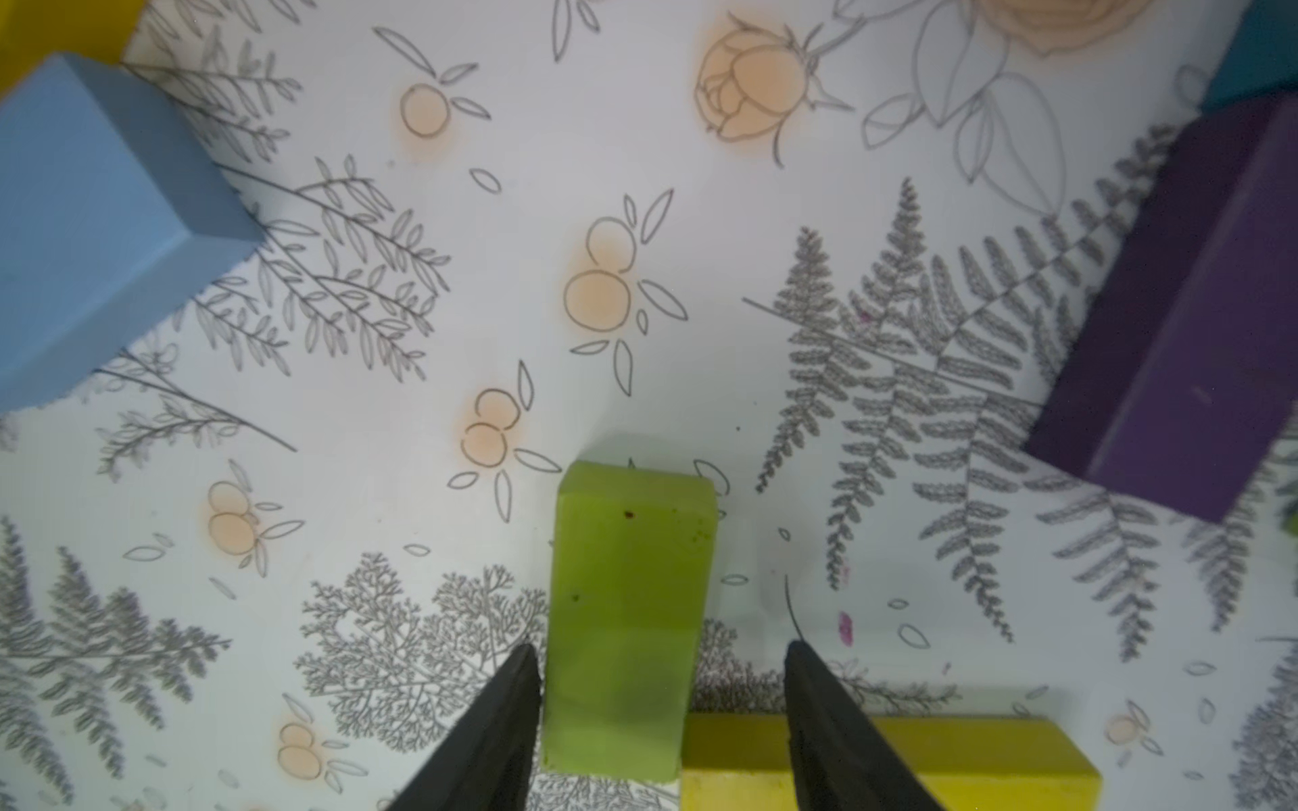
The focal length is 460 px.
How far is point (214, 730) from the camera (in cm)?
11.3
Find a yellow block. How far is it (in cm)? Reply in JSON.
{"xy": [989, 764], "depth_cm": 9.8}
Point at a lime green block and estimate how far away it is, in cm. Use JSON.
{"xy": [637, 519], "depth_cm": 8.3}
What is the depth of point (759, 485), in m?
0.10
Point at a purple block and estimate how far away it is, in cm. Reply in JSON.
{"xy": [1165, 415], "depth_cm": 7.8}
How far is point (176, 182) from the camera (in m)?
0.07
